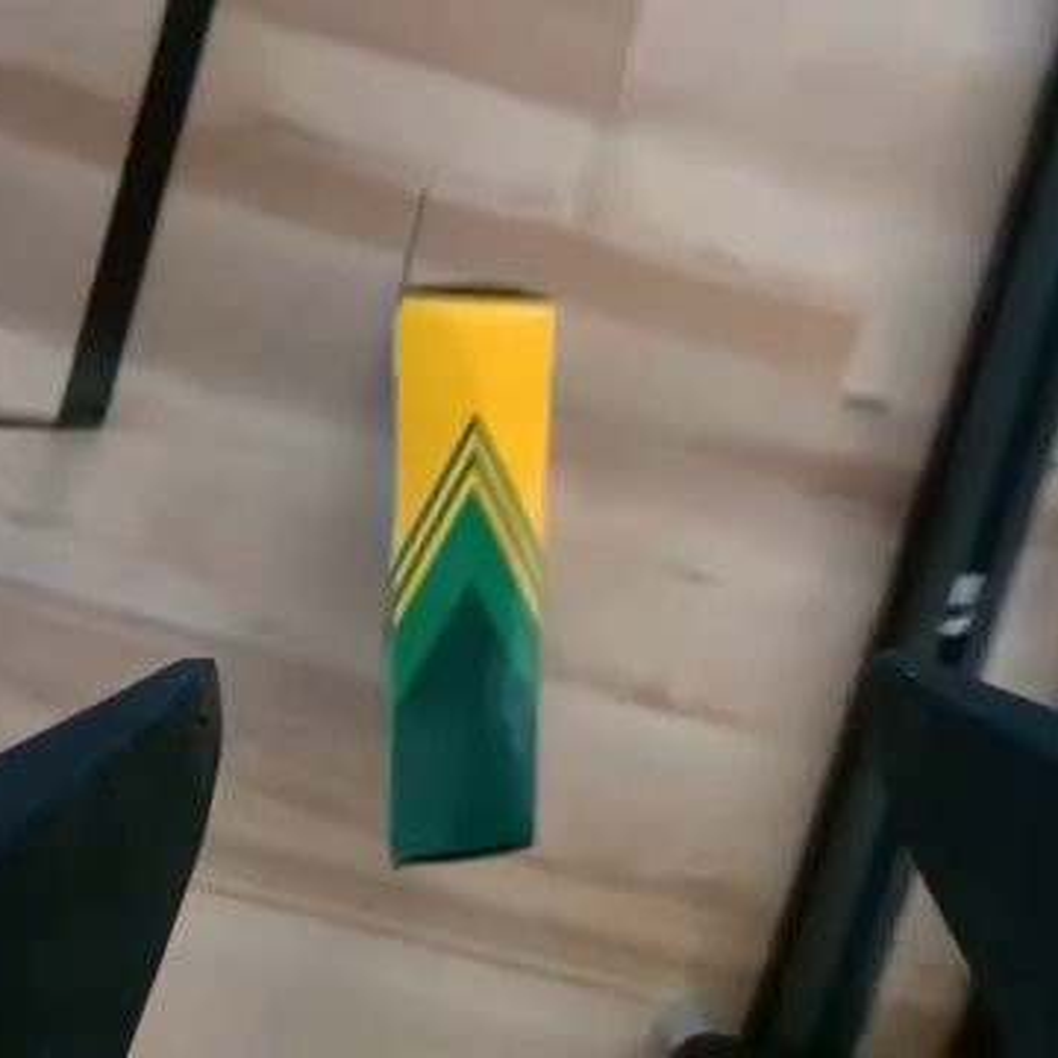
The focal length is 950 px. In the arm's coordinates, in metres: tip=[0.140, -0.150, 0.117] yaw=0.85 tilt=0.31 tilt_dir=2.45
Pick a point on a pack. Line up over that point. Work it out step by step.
Pack: at (474, 574)
Spot straight below the gripper: (532, 619)
Gap right in the picture ≈ -0.011 m
Gap up in the picture ≈ 0.008 m
Picture right, in the arm's axes = (cos(yaw), sin(yaw)) = (cos(0.85), sin(0.85)) = (0.660, 0.751)
Picture up, in the arm's axes = (-sin(yaw), cos(yaw)) = (-0.751, 0.660)
Move = gap right * picture right + gap up * picture up = -0.011 * (0.660, 0.751) + 0.008 * (-0.751, 0.660) = (-0.013, -0.003) m
New position = tip + move = (0.140, -0.150) + (-0.013, -0.003) = (0.127, -0.153) m
Length of the move = sqrt((-0.013)^2 + (-0.003)^2) = 0.013 m
Lined up before moving (within 0.02 m)? 0.013 < 0.02, so yes
